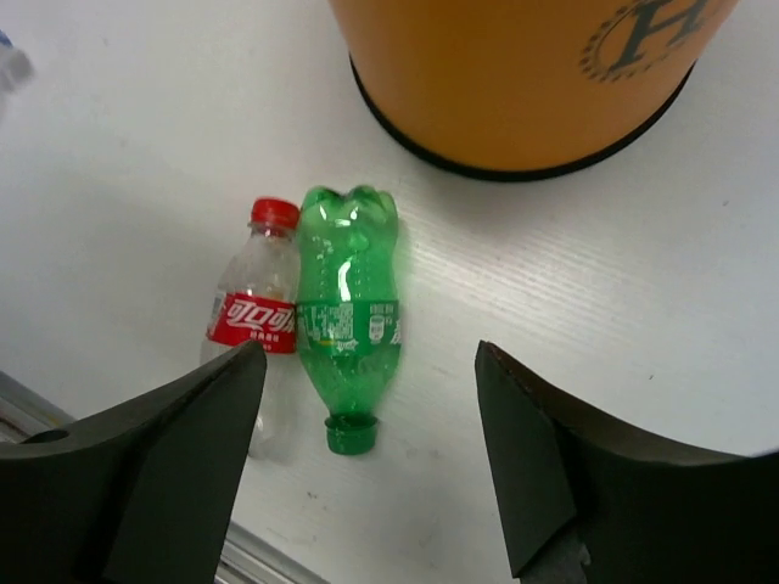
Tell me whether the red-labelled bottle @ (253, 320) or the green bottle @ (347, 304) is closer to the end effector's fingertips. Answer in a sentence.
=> Considering the red-labelled bottle @ (253, 320) and the green bottle @ (347, 304), the one nearest the gripper tips turns out to be the green bottle.
